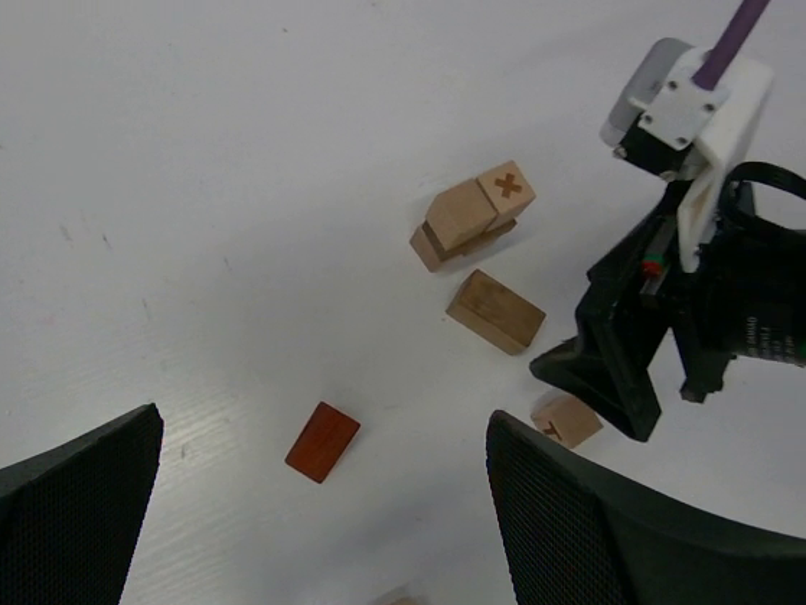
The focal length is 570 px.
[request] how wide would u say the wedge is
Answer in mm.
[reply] 30 millimeters
